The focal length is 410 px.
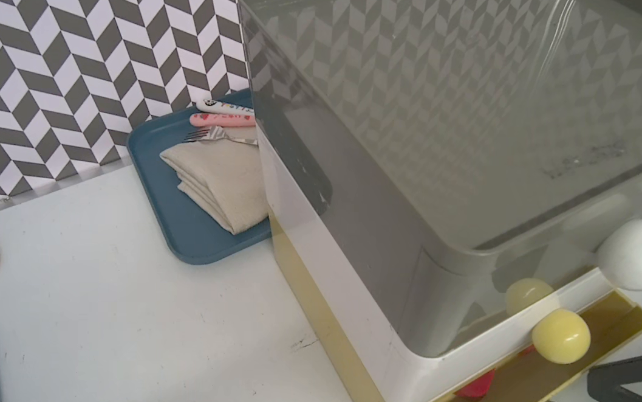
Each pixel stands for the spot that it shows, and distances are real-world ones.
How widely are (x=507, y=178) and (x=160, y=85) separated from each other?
42.3 cm

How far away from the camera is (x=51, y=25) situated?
1.309ft

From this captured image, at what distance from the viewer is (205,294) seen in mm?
370

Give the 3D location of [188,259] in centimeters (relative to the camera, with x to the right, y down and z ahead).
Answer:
(-12.7, 5.5, 38.2)

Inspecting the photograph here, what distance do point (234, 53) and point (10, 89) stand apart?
0.236 metres

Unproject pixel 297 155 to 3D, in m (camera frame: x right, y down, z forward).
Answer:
(-0.012, -0.021, 0.225)

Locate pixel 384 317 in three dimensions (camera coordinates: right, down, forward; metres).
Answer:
(0.031, 0.054, 0.194)

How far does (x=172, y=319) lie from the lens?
35.1 cm

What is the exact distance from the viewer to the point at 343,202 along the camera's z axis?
19.1 cm

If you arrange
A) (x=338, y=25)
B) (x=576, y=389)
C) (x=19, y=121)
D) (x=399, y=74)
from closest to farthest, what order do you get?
(x=399, y=74)
(x=338, y=25)
(x=576, y=389)
(x=19, y=121)

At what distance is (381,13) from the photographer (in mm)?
246

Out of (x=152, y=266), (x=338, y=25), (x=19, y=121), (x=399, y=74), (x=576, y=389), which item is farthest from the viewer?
(x=19, y=121)

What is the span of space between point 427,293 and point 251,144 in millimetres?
353

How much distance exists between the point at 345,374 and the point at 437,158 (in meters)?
0.192

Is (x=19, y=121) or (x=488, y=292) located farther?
(x=19, y=121)

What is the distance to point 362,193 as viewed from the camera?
6.79 inches

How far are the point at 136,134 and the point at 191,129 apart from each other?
0.064 meters

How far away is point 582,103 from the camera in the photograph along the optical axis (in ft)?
0.649

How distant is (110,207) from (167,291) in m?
0.131

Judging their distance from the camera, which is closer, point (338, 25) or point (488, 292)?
point (488, 292)

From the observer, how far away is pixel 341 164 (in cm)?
18.1

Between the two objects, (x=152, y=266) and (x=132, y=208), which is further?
(x=132, y=208)

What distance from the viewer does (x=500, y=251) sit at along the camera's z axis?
0.137m
